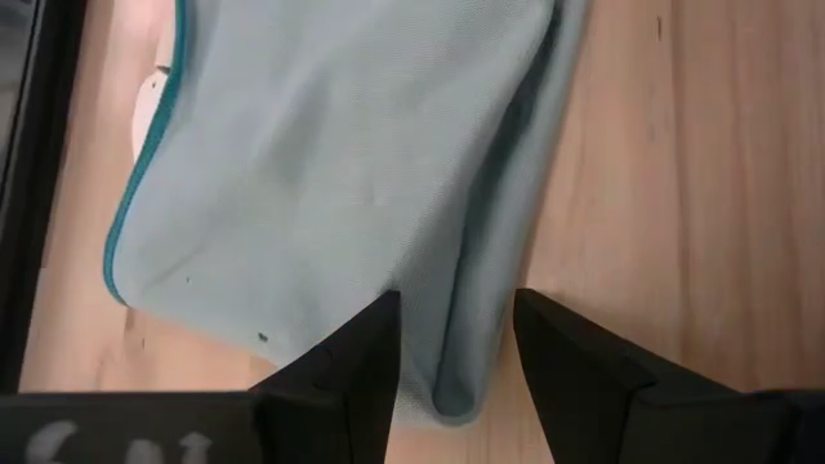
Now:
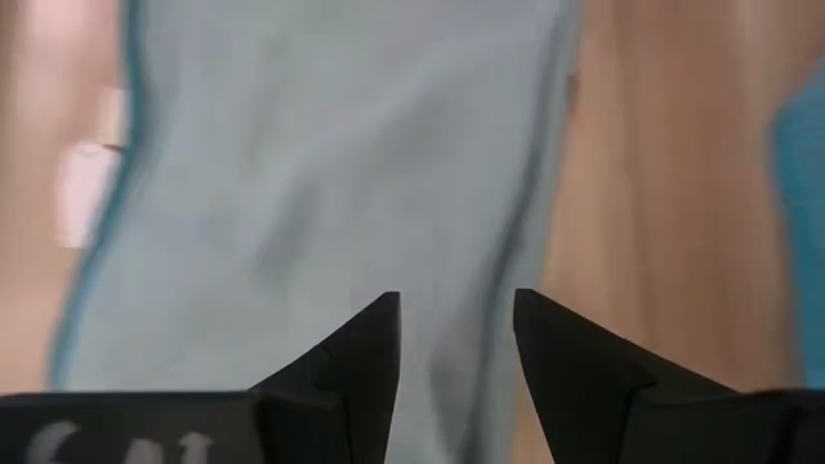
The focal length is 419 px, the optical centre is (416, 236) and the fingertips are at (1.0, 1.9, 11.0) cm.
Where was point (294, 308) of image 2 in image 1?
[296, 212]
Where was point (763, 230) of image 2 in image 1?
out of view
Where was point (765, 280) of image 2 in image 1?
out of view
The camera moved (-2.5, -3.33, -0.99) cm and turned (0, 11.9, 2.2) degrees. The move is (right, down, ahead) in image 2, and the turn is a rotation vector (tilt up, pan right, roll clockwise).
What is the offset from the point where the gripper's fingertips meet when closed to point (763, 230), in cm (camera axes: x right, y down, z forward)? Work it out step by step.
Match in image 1: out of view, so can't triangulate
Depth by eye ≈ 11.8 cm
Right of the camera = (x - centre x) · depth / focal length = (763 - 416) · 11.8 / 419 = 9.8 cm
Down from the camera = (y - centre y) · depth / focal length = (230 - 236) · 11.8 / 419 = -0.2 cm
From the fingertips = (right, down, depth) - fingertips = (9.8, -0.2, 11.8) - (1.0, 1.9, 11.0) = (8.8, -2.1, 0.8) cm
Is that point where the fingertips would close? no
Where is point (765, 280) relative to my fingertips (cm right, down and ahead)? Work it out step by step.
Match in image 1: out of view, so can't triangulate
Depth by eye ≈ 11.6 cm
Right of the camera = (x - centre x) · depth / focal length = (765 - 416) · 11.6 / 419 = 9.7 cm
Down from the camera = (y - centre y) · depth / focal length = (280 - 236) · 11.6 / 419 = 1.2 cm
From the fingertips = (right, down, depth) - fingertips = (9.7, 1.2, 11.6) - (1.0, 1.9, 11.0) = (8.7, -0.7, 0.6) cm
Is that point where the fingertips would close? no
